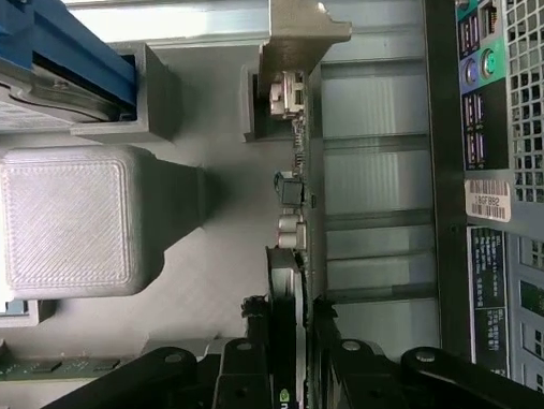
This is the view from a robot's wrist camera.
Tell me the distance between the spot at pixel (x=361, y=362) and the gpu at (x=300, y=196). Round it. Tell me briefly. About 7 cm, straight-line.
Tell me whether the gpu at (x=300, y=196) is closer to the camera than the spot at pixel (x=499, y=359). Yes.
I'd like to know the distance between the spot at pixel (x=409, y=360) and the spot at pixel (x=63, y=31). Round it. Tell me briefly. Best guess: 12 cm.
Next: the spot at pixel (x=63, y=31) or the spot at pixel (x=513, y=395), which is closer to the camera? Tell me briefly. The nearer one is the spot at pixel (x=513, y=395).
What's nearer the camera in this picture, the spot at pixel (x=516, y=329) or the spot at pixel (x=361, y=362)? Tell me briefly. That would be the spot at pixel (x=361, y=362).
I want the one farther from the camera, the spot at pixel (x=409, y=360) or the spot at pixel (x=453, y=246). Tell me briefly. That would be the spot at pixel (x=453, y=246).
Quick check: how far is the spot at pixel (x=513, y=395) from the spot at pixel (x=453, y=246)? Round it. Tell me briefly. Roughly 13 cm in a straight line.
